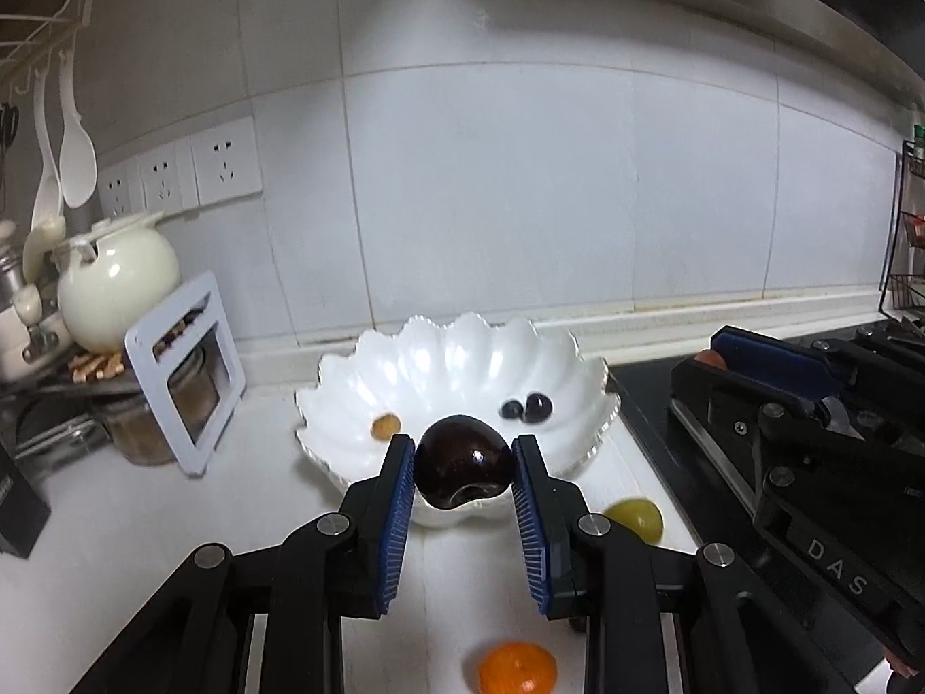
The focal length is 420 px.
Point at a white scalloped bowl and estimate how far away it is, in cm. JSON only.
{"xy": [424, 373], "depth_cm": 46.5}
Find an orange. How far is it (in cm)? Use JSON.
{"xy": [518, 674], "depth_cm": 16.7}
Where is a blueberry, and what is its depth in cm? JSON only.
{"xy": [536, 410], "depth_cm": 39.2}
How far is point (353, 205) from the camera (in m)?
0.439
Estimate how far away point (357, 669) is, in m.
0.196
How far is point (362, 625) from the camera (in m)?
0.227
